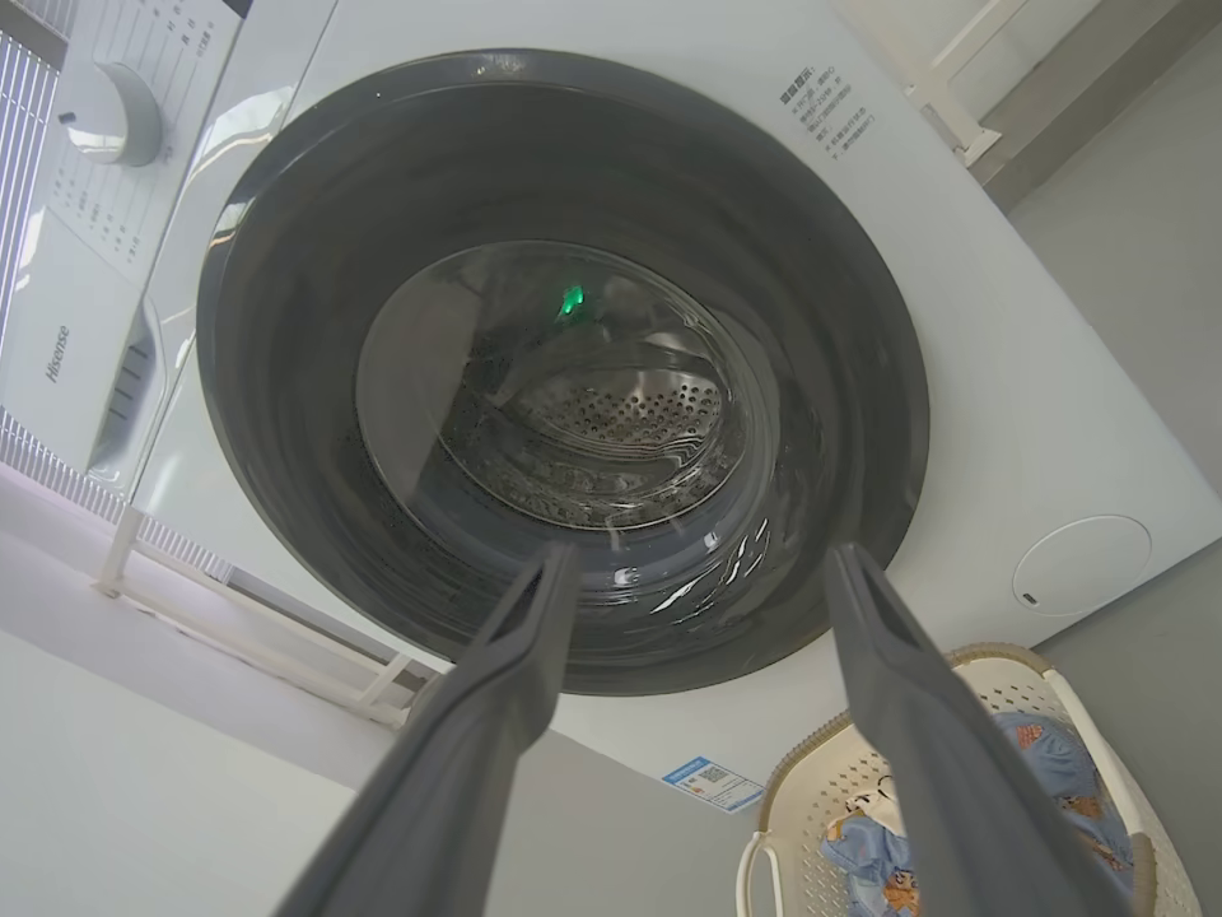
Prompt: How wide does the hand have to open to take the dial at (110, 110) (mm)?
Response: ~58 mm

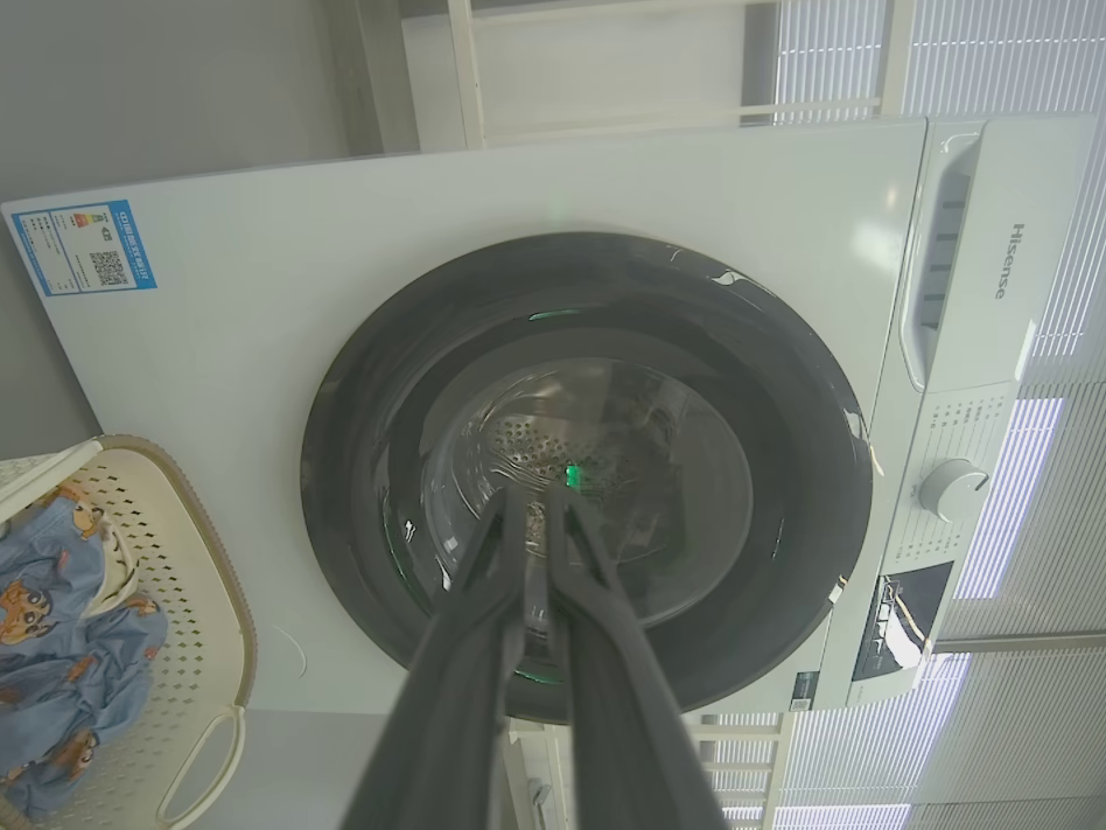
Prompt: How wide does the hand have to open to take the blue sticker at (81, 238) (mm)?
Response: ~68 mm

